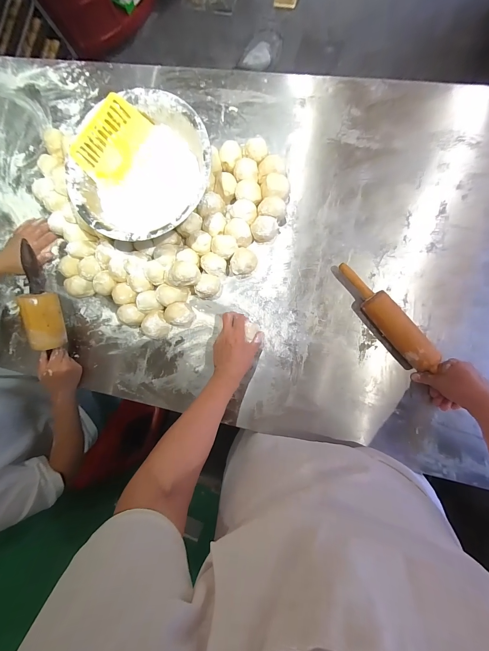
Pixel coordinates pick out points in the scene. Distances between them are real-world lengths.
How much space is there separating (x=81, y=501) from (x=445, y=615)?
115.9cm

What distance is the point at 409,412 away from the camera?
566mm

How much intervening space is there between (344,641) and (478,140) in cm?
80.7

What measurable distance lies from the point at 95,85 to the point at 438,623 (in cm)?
106.3

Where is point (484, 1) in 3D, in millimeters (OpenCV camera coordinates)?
(1155, -1563, 1319)

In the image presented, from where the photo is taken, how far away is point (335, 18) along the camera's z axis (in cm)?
138.5

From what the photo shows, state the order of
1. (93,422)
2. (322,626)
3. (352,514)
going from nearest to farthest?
(322,626), (352,514), (93,422)

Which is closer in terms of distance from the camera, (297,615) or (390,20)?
(297,615)

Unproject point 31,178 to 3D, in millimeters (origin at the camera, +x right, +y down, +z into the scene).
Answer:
(-551, -380, 708)

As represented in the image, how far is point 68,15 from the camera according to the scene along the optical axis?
1.320 metres

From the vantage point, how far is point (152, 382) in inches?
25.04

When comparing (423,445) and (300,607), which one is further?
(423,445)

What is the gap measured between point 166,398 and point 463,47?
2.019m

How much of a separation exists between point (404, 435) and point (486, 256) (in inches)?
15.98

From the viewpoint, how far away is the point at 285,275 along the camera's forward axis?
0.601 meters

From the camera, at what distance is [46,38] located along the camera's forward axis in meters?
1.329

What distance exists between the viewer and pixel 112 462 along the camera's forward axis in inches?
42.99

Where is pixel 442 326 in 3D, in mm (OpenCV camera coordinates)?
(408, 3, 563)

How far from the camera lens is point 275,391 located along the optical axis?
599 millimetres

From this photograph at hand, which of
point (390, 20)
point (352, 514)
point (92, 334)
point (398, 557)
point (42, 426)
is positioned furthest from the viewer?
point (390, 20)

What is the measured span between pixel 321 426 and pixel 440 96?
744 millimetres

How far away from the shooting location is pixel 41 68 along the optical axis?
0.708 m

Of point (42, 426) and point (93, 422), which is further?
point (93, 422)
